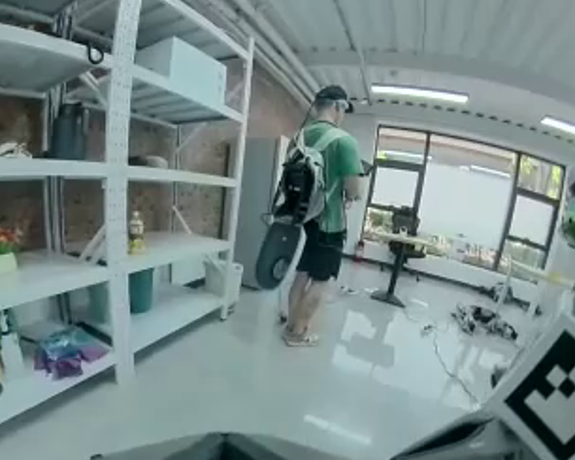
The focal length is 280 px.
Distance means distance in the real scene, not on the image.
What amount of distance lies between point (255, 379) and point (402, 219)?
4058mm

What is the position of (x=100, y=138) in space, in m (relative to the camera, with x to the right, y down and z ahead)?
(-1.042, -0.589, 1.462)

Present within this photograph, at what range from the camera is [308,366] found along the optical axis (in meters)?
1.53

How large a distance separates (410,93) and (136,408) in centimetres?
411.4

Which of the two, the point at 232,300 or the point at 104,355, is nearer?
the point at 104,355

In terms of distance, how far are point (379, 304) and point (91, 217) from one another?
107.23 inches

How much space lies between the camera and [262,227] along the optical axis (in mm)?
2629

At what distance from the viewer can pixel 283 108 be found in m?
3.93

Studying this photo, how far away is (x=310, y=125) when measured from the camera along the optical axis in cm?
168.7

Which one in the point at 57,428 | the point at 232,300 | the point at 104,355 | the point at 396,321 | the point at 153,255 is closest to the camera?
the point at 57,428

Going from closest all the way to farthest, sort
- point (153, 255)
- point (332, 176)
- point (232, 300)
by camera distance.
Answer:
point (153, 255) < point (332, 176) < point (232, 300)

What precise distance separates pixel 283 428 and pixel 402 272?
14.220 feet

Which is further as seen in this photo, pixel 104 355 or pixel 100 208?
pixel 100 208

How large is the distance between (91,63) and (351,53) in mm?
3299

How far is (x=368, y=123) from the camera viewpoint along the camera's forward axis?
16.792ft

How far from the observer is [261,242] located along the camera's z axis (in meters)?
2.65

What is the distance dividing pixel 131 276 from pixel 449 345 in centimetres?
245.0

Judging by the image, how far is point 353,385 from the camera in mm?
1410

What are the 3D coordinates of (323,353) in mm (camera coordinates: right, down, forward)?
(250, 769, 1712)

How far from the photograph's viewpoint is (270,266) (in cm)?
165.7

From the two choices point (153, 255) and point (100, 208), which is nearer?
point (153, 255)

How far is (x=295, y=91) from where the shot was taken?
400.7cm

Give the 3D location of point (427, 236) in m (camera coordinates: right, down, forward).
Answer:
(2.493, 0.043, 5.102)
